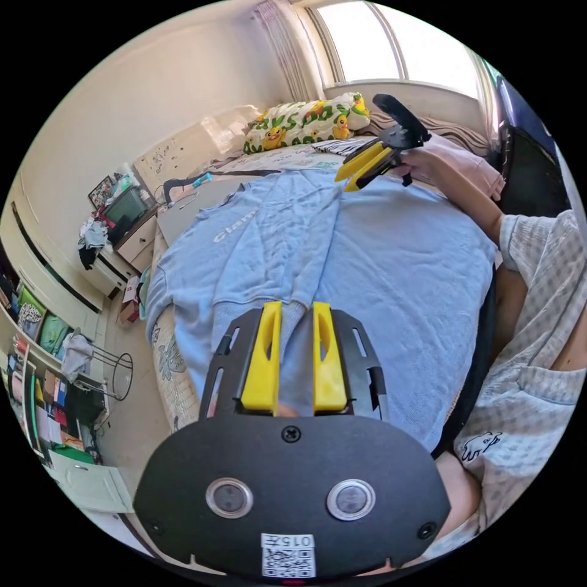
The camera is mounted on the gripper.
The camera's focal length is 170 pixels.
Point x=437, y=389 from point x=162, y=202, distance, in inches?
70.1
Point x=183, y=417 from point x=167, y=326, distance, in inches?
6.4
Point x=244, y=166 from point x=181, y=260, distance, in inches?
37.7
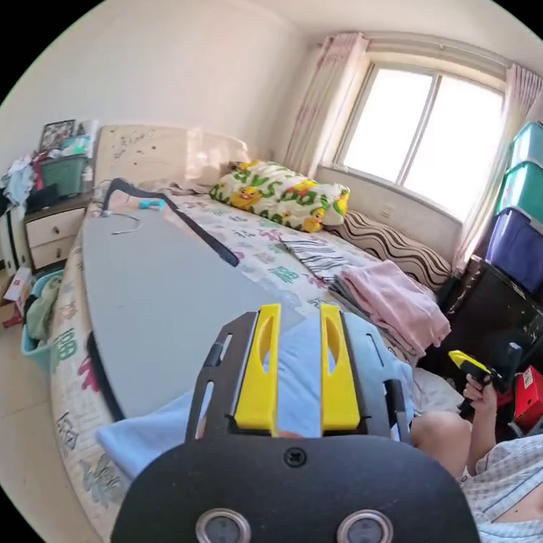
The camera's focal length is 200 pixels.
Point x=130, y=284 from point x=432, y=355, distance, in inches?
54.7
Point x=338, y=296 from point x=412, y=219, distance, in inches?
50.6
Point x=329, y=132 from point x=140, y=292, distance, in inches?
83.4
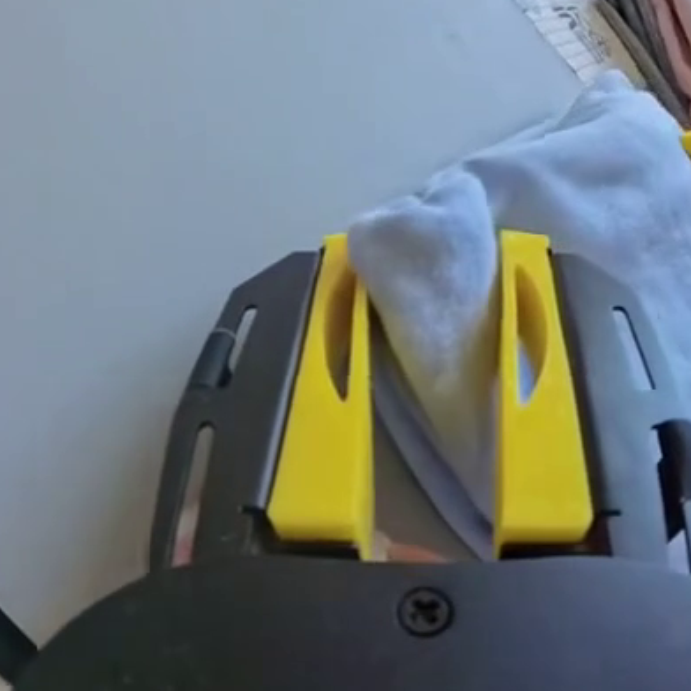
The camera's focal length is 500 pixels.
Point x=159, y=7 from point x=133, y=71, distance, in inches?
1.5
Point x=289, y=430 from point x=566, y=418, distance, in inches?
1.7
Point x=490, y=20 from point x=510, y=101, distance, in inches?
3.0
